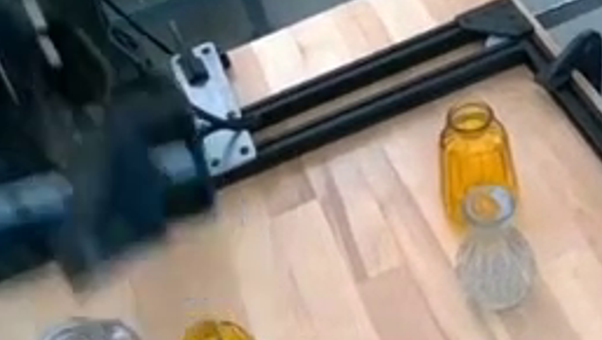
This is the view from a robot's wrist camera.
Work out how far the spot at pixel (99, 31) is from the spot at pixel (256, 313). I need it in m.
Approximately 0.258 metres

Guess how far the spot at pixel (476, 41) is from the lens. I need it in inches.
Approximately 30.9 inches

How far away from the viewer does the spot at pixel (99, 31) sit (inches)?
Approximately 24.9 inches

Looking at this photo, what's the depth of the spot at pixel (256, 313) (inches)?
Approximately 25.7 inches

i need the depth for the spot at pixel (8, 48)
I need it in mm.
Approximately 332 millimetres

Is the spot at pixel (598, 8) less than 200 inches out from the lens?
Yes

